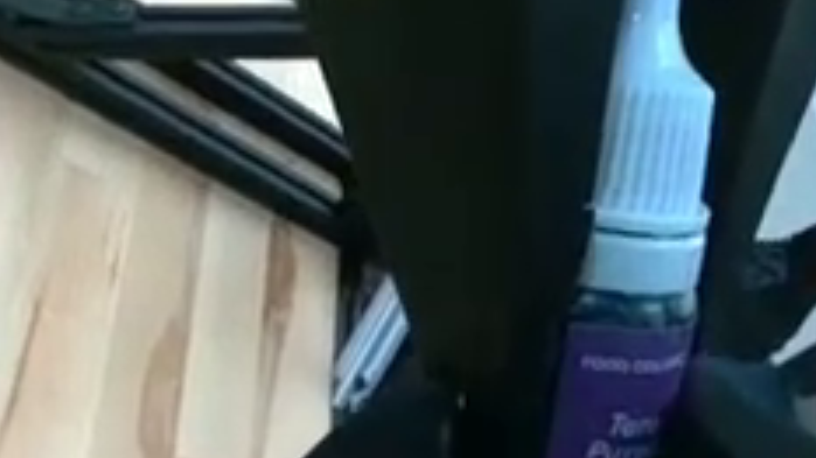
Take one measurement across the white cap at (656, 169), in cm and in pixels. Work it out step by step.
True span ≈ 2.2 cm
Edge pixels: (638, 292), (679, 16)
Apparent span = √((679 − 638)² + (292 − 16)²) = 279 px
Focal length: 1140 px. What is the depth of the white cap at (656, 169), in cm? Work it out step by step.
Depth = focal length × true span / apparent span = 1140 × 2.2 / 279 = 9.0 cm
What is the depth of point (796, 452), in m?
0.08
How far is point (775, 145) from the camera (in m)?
0.10
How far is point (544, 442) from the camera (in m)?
0.09
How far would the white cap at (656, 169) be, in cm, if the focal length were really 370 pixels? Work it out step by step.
Depth = focal length × true span / apparent span = 370 × 2.2 / 279 = 2.9 cm
